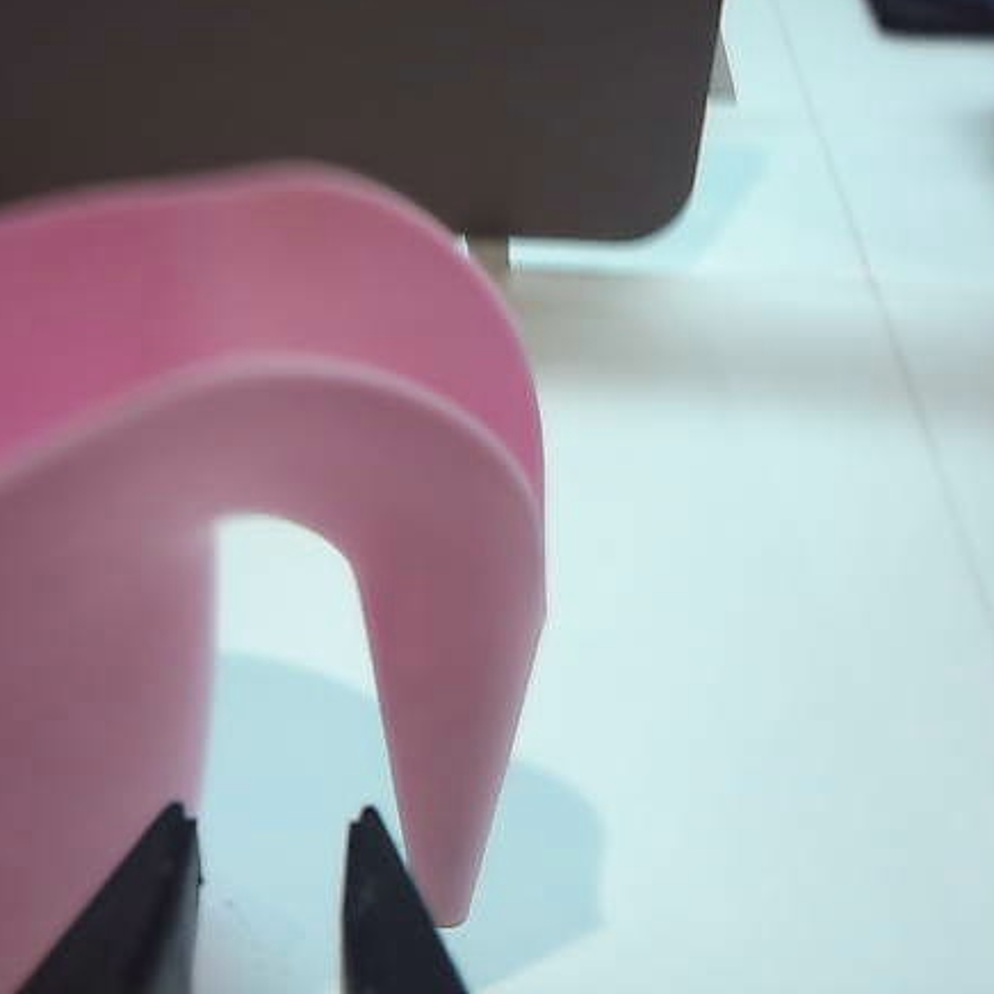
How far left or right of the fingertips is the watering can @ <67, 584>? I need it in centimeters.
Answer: 3.2 centimeters left
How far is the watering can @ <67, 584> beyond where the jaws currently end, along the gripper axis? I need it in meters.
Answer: 0.042 meters
